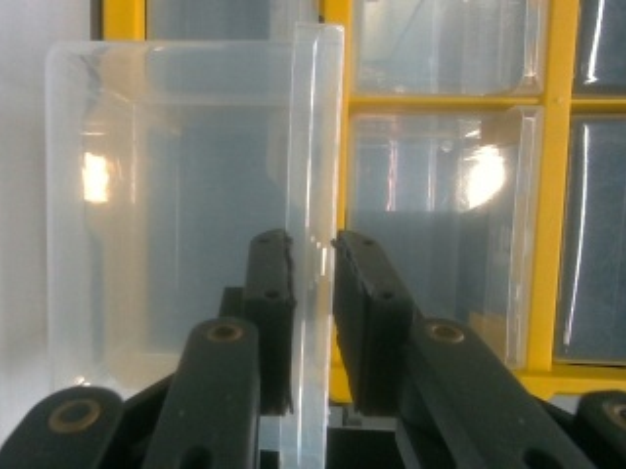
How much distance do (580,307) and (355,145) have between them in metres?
0.13

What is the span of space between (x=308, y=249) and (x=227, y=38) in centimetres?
14.8

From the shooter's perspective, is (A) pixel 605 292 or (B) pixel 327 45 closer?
(B) pixel 327 45

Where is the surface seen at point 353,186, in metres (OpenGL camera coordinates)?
(0.018, 0.022, -0.200)

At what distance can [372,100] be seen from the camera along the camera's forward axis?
0.19 metres

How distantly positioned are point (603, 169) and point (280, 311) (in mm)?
191

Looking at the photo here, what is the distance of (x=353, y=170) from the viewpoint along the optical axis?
199mm

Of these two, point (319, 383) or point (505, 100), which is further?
point (505, 100)

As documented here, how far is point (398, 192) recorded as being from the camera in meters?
0.20

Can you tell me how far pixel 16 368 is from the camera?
13.8 centimetres

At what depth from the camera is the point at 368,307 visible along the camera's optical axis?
0.241ft

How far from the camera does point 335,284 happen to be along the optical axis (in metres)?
0.09

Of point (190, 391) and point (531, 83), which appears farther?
point (531, 83)

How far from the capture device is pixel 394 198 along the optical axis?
0.662ft

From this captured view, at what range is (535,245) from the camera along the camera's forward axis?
0.645ft

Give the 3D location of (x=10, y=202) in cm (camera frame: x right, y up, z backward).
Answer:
(-10.3, 1.1, -13.6)

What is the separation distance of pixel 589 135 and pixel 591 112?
0.01 metres

